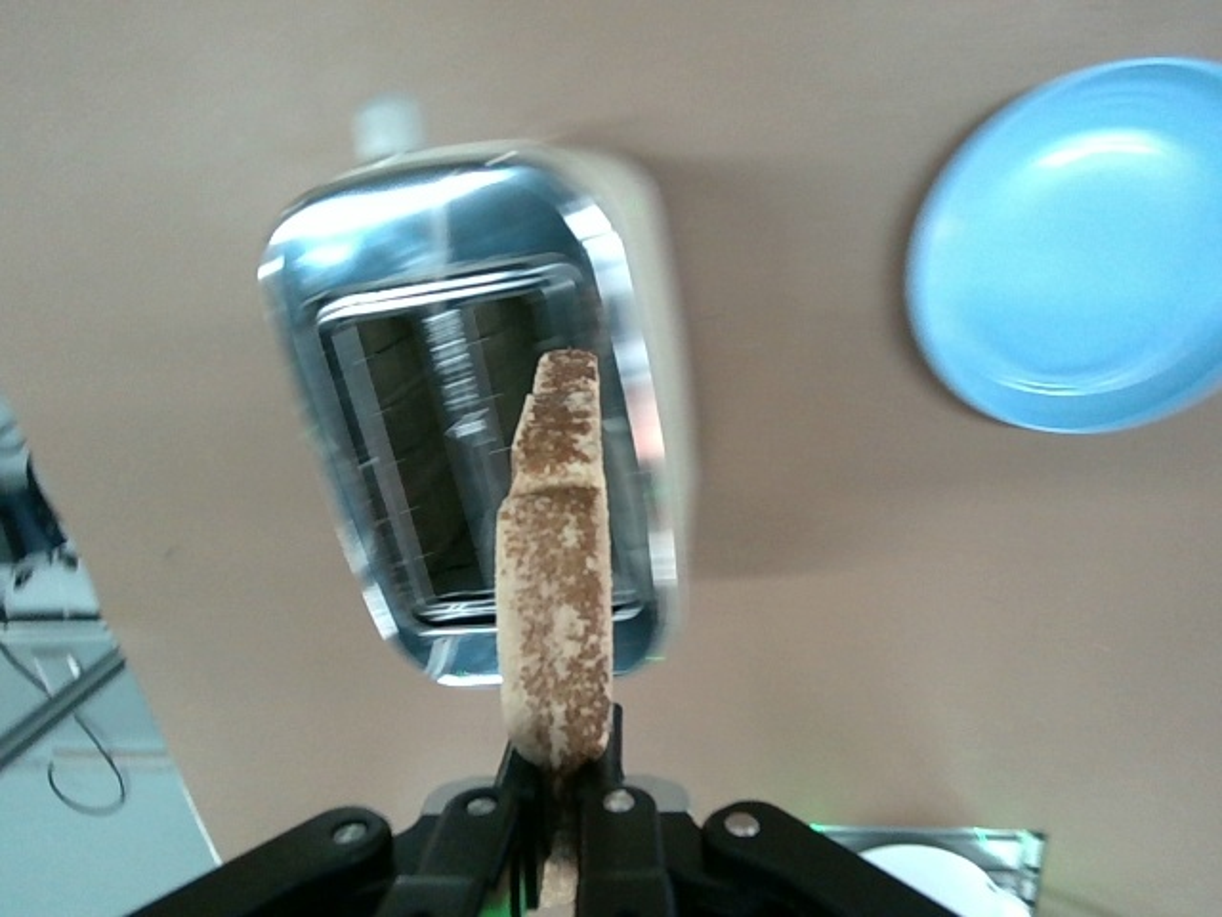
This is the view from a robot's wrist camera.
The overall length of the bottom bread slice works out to 50 mm.
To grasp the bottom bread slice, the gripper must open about 20 mm.
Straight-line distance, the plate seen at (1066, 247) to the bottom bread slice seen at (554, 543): 413 mm.
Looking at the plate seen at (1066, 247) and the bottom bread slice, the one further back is the plate.
